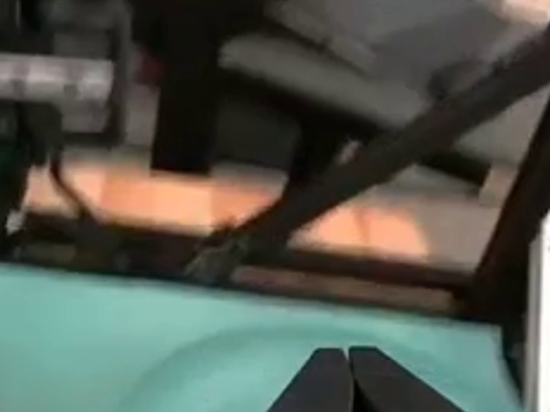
Out of pixel column 527, row 401 and pixel column 380, row 268, which one is the farther away?
pixel column 380, row 268
Does pixel column 468, row 110 lie beyond 98 centimeters of the camera?
no
How far is pixel column 209, row 129 from pixel column 468, row 110?
around 42.4 centimeters
Between pixel column 39, row 216 and pixel column 463, row 50, which is nearer the lens?
pixel column 39, row 216
depth of pixel column 209, row 129
around 84.0 centimeters
depth from camera for pixel column 356, row 74
around 80.1 centimeters
